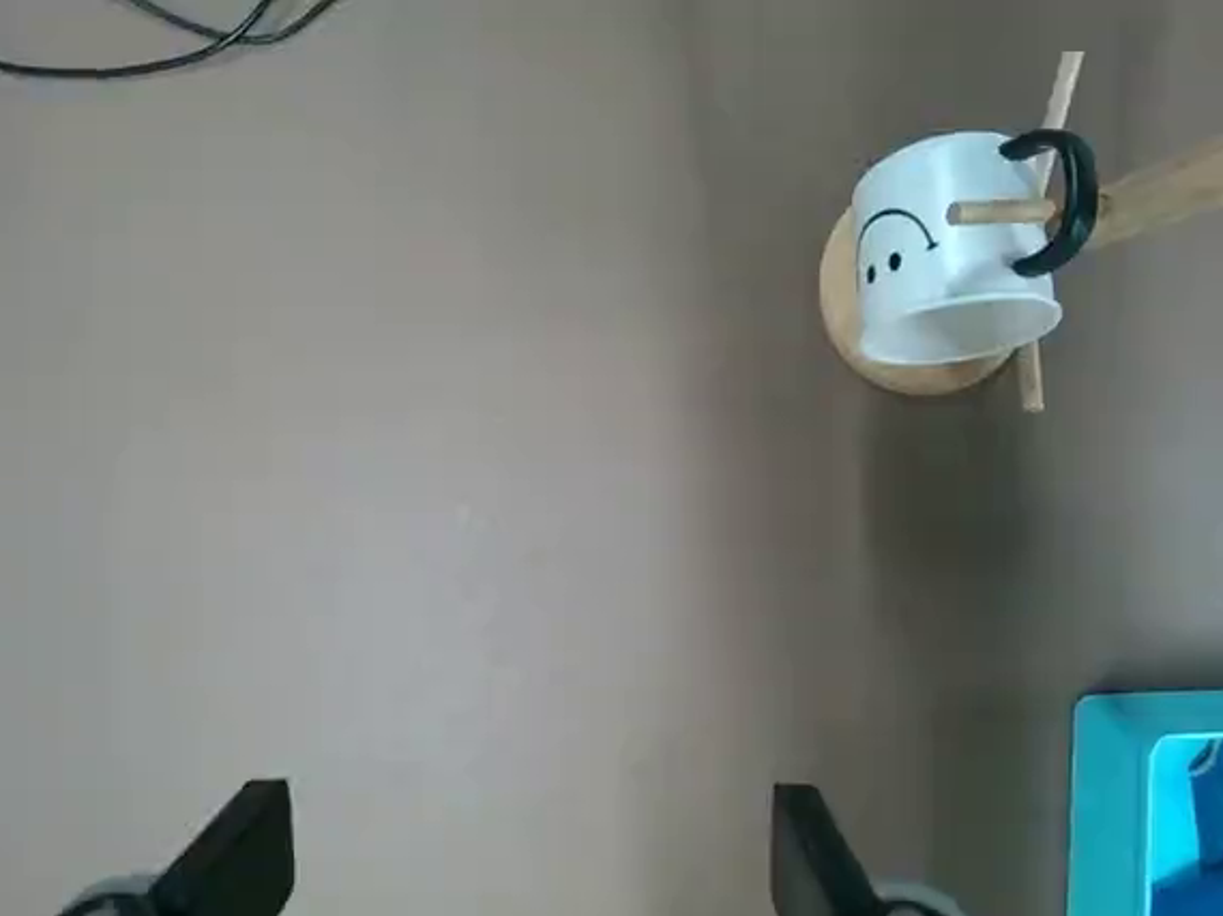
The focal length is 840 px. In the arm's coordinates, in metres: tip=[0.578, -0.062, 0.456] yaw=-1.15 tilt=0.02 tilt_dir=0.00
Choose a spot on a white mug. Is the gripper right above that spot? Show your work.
White mug: at (947, 290)
Where the gripper would land: (574, 530)
Offset right in the picture ≈ 0.174 m
Offset up in the picture ≈ 0.135 m
Picture right, in the arm's axes = (cos(yaw), sin(yaw)) = (cos(-1.15), sin(-1.15)) = (0.408, -0.913)
Picture up, in the arm's axes = (-sin(yaw), cos(yaw)) = (0.913, 0.408)
Move = offset right × picture right + offset up × picture up = 0.174 × (0.408, -0.913) + 0.135 × (0.913, 0.408) = (0.194, -0.104) m
New position = tip + move = (0.578, -0.062) + (0.194, -0.104) = (0.772, -0.166) m
Distance to move = √(0.194² + (-0.104)²) = 0.220 m
Lined up (within 0.02 m)? 0.220 ≥ 0.02, so no
